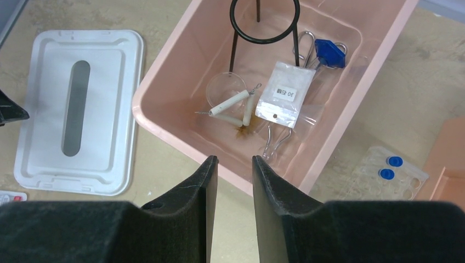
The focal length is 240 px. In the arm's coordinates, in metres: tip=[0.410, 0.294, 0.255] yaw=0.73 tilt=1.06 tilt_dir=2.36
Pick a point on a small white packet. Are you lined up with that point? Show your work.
Small white packet: pixel (284, 91)
Going straight down, the gripper lands at: (252, 168)
Gap right in the image ≈ 0.049 m
Gap up in the image ≈ 0.105 m
Image right, in the arm's axes = (cos(yaw), sin(yaw)) = (cos(0.73), sin(0.73)) = (0.745, 0.667)
Image up, in the arm's axes = (-sin(yaw), cos(yaw)) = (-0.667, 0.745)
Move = gap right × image right + gap up × image up = 0.049 × (0.745, 0.667) + 0.105 × (-0.667, 0.745) = (-0.034, 0.111) m
Goal = tip + move = (0.410, 0.294) + (-0.034, 0.111) = (0.376, 0.405) m
Length of the move = √((-0.034)² + 0.111²) = 0.116 m
Lined up (within 0.02 m)? 0.116 ≥ 0.02, so no
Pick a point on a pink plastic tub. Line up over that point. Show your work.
Pink plastic tub: pixel (361, 23)
Going straight down, the gripper lands at: (252, 168)
Gap right in the image ≈ 0.159 m
Gap up in the image ≈ 0.200 m
Image right, in the arm's axes = (cos(yaw), sin(yaw)) = (cos(0.73), sin(0.73)) = (0.745, 0.667)
Image up, in the arm's axes = (-sin(yaw), cos(yaw)) = (-0.667, 0.745)
Move = gap right × image right + gap up × image up = 0.159 × (0.745, 0.667) + 0.200 × (-0.667, 0.745) = (-0.015, 0.255) m
Goal = tip + move = (0.410, 0.294) + (-0.015, 0.255) = (0.395, 0.549) m
Length of the move = √((-0.015)² + 0.255²) = 0.255 m
Lined up to begin with (within 0.02 m)? 0.255 ≥ 0.02, so no
